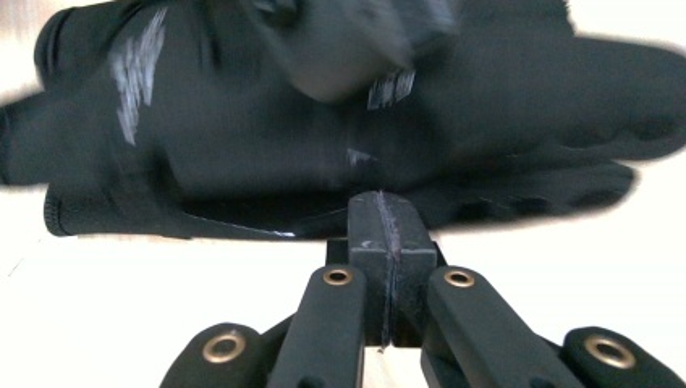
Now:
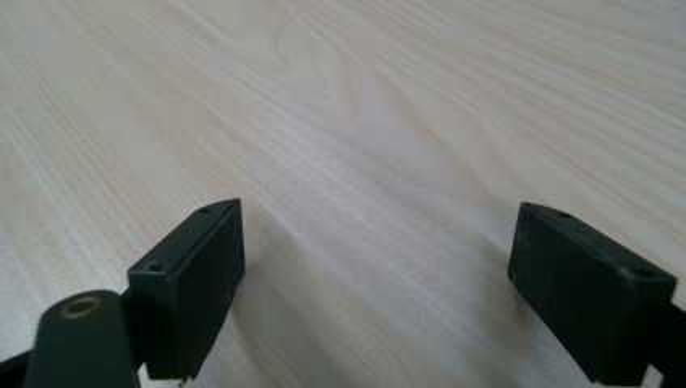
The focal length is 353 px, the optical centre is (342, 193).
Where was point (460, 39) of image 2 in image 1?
out of view
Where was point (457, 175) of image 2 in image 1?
out of view
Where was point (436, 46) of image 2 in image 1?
out of view
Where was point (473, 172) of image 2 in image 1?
out of view
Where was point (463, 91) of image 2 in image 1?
out of view
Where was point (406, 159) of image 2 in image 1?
out of view
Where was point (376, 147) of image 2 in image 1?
out of view
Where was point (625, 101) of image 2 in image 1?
out of view
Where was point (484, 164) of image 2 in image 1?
out of view
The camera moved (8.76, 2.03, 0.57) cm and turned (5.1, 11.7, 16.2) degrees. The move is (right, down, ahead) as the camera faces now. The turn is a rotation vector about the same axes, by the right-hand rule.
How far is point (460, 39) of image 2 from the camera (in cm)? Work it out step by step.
Match in image 1: out of view, so can't triangulate
Estimated depth ≈ 15.4 cm
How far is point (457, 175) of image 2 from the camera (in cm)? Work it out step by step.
Match in image 1: out of view, so can't triangulate
Estimated depth ≈ 12.0 cm
